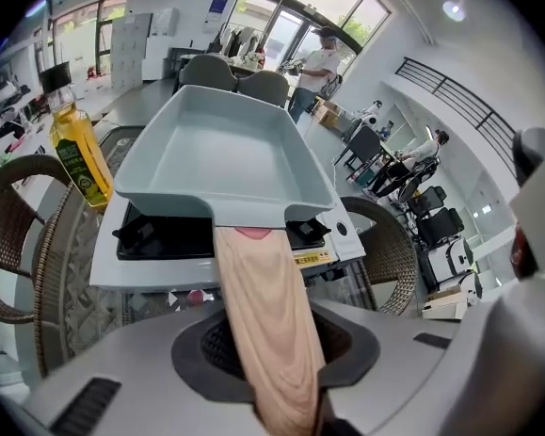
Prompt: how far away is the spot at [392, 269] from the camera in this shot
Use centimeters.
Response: 50.1 cm

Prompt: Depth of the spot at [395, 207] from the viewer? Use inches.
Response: 103.4 in

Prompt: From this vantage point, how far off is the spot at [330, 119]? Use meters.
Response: 3.433 m

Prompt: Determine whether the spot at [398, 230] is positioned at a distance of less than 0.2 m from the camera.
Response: no

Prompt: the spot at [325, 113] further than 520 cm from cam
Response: no

